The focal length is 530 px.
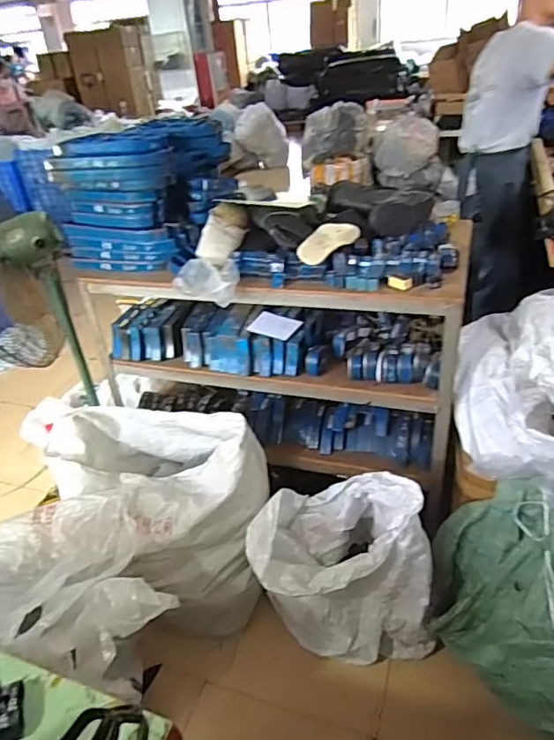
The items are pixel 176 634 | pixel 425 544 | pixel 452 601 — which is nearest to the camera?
pixel 425 544

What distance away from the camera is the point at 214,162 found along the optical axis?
5.373ft

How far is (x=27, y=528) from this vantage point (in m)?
1.490

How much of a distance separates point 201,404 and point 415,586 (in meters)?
0.896

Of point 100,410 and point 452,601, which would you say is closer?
point 452,601

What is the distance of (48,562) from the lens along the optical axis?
142.7 centimetres

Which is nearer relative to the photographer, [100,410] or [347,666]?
[347,666]

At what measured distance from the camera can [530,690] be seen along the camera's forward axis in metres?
1.217

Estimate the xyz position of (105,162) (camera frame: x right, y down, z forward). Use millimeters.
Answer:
(-459, -553, 1413)

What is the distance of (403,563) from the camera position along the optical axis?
1.306m

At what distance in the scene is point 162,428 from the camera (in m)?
1.742

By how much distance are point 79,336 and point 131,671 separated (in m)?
1.214

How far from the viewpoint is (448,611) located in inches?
54.51

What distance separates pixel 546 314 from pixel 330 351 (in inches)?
22.08

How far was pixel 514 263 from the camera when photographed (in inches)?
83.24

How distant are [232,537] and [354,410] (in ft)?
1.790

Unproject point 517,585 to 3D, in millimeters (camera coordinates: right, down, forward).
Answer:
(579, 517, 1272)

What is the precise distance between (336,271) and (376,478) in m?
0.543

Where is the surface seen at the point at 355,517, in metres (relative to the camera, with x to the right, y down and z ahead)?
(0.226, 0.422, 1.508)

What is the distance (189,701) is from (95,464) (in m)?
0.761

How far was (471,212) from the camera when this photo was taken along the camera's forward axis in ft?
6.538

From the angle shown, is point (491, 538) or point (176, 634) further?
point (176, 634)

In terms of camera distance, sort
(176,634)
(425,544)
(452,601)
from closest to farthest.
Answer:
1. (425,544)
2. (452,601)
3. (176,634)
